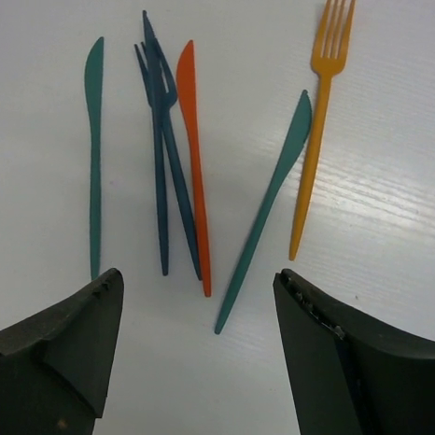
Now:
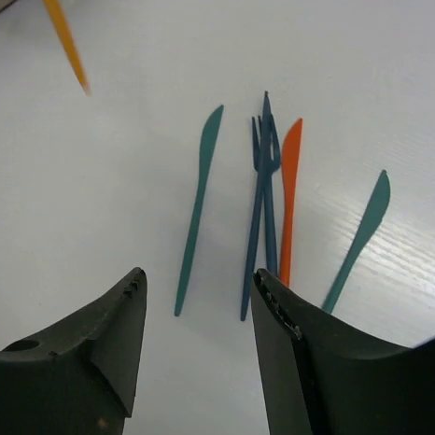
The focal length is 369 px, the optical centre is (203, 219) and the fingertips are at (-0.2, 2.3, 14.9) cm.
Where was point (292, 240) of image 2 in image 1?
[202, 178]
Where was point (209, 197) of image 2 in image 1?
[105, 147]
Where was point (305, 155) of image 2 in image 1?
[202, 81]
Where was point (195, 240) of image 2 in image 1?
[100, 198]
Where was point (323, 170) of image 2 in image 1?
[224, 95]
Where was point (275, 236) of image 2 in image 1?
[184, 176]
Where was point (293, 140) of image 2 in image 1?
[186, 67]
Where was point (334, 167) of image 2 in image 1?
[236, 90]
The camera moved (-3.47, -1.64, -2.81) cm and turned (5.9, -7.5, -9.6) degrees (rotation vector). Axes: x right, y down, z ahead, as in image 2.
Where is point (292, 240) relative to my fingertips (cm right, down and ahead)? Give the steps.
Same point in image 1: (202, 178)
Lens distortion: small
Without the rotation = (202, 178) rotated by (-5.9, 7.5, 9.6) degrees = (254, 220)
Shift in x = 254 - 292 = -38 px
Pixels from centre = 254 - 203 = 51 px
Depth = (focal length · move right - pixels from centre · move ahead) / shift = (369 · (-3.47) - 51 · (-2.81)) / (-38) = (-1280.43 - (-143.31)) / (-38) = -1137.12 / (-38) = 29.9 cm
Right of the camera = (x - centre x) · depth / focal length = (292 - 203) · 29.9 / 369 = 7.2 cm
Down from the camera = (y - centre y) · depth / focal length = (240 - 219) · 29.9 / 369 = 1.7 cm
Offset = (right, down, depth) - fingertips = (7.2, 1.7, 29.9) - (-0.2, 2.3, 14.9) = (7.4, -0.6, 15.0) cm
Between the fingers? no
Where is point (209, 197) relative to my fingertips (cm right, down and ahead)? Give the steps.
Same point in image 1: (105, 147)
Lens distortion: small
Without the rotation = (105, 147) rotated by (-5.9, 7.5, 9.6) degrees = (166, 176)
Shift in x = 166 - 209 = -43 px
Pixels from centre = 166 - 203 = -37 px
Depth = (focal length · move right - pixels from centre · move ahead) / shift = (369 · (-3.47) - (-37) · (-2.81)) / (-43) = (-1280.43 - 103.97) / (-43) = -1384.4 / (-43) = 32.2 cm
Right of the camera = (x - centre x) · depth / focal length = (209 - 203) · 32.2 / 369 = 0.5 cm
Down from the camera = (y - centre y) · depth / focal length = (197 - 219) · 32.2 / 369 = -1.9 cm
Offset = (right, down, depth) - fingertips = (0.5, -1.9, 32.2) - (-0.2, 2.3, 14.9) = (0.7, -4.2, 17.3) cm
Between the fingers? no
